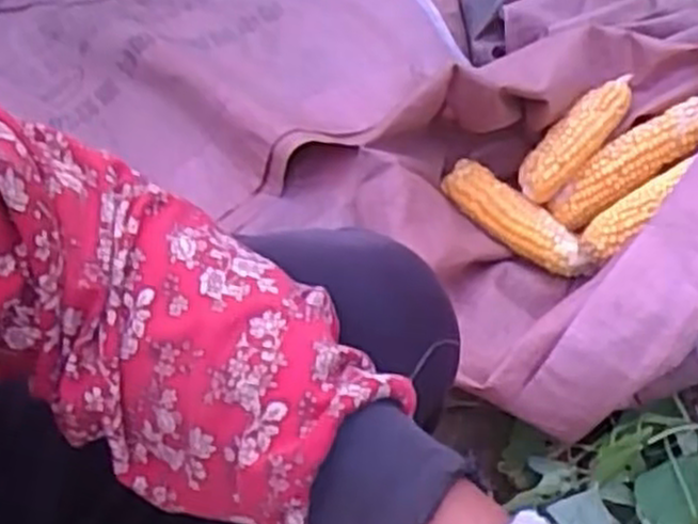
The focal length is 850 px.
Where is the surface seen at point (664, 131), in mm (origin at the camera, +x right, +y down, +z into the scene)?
(289, -119, 764)

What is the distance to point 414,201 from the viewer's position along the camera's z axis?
0.720 metres

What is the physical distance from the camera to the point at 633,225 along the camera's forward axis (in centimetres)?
70.7

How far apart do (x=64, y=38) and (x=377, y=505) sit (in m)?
0.796

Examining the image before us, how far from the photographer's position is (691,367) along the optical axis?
645 mm

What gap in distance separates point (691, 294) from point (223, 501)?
420 millimetres

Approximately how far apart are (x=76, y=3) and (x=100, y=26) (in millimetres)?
94

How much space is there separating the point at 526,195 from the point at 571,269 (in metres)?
0.081

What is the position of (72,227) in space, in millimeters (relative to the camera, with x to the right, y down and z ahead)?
(-105, -13, 331)

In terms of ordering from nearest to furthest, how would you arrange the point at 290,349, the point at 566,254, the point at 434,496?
the point at 434,496 < the point at 290,349 < the point at 566,254

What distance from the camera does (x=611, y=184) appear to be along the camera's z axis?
765 mm

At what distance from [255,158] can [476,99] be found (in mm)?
201

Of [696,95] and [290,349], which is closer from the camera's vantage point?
[290,349]

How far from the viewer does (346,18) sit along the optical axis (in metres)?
0.898

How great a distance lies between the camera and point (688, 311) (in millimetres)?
615

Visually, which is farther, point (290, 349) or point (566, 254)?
point (566, 254)

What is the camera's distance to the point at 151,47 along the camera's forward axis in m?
0.878

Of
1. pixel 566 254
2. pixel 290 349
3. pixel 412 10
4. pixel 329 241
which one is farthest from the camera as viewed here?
pixel 412 10

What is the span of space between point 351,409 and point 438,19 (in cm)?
67.4

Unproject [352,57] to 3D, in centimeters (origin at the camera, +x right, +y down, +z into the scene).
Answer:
(0.4, -20.5, 85.1)

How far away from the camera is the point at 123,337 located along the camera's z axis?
0.336 metres

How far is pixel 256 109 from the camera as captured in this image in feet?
2.557

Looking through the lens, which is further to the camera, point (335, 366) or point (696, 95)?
point (696, 95)
